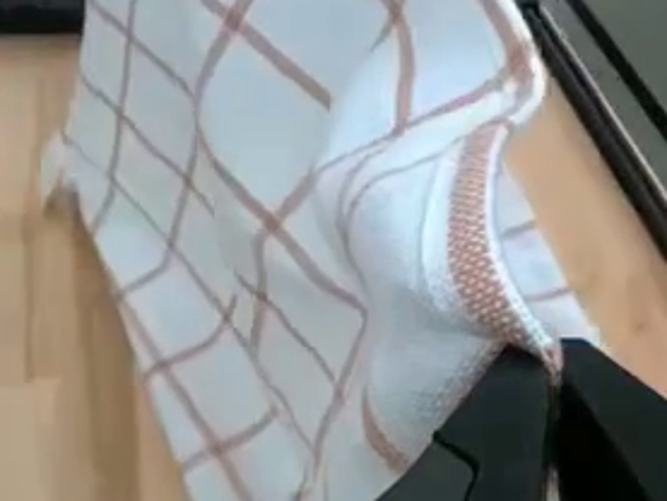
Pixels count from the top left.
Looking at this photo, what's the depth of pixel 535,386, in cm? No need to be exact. 9cm.
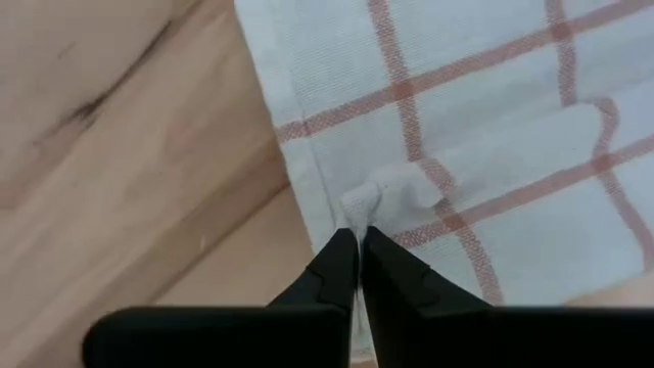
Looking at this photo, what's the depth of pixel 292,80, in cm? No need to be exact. 12cm.
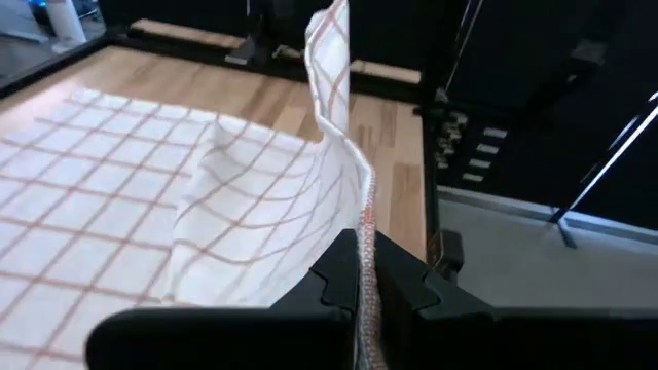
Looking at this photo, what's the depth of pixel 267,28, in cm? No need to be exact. 71cm.
